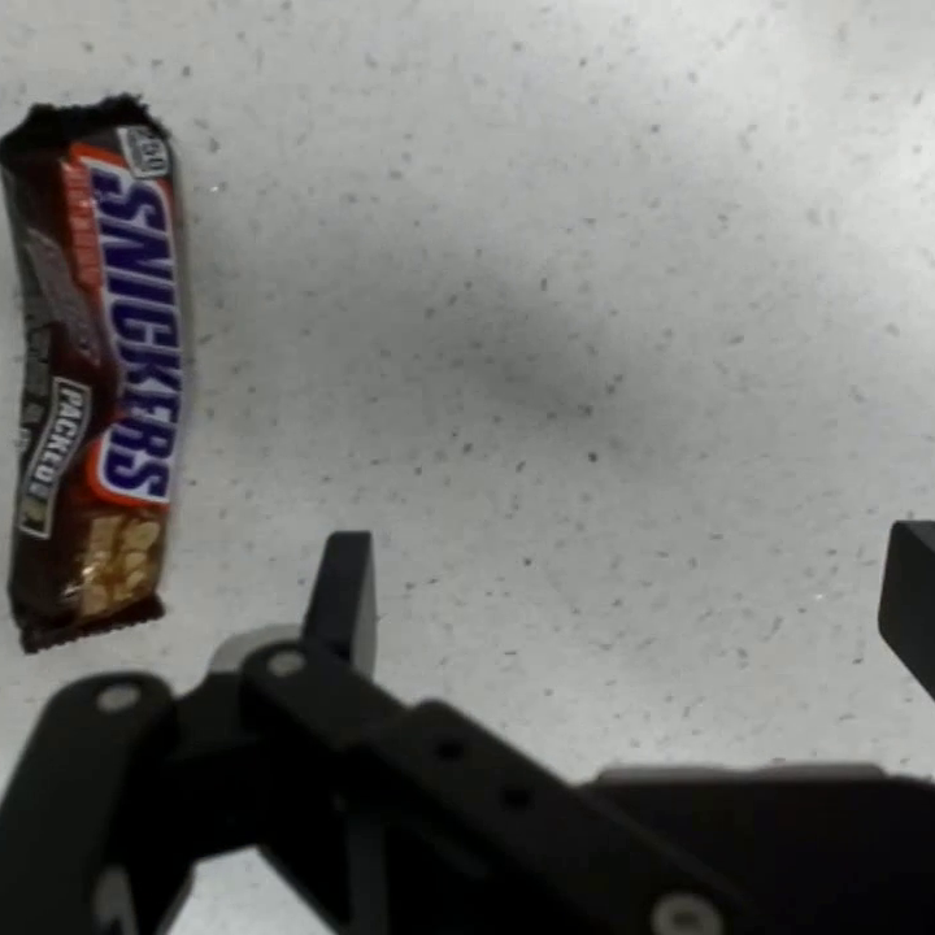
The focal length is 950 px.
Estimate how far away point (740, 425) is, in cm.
22.3
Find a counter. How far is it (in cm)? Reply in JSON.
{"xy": [521, 326], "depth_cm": 21.9}
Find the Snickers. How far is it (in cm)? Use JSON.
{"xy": [99, 378], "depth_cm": 21.0}
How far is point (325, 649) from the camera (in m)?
0.11
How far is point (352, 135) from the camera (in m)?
0.21
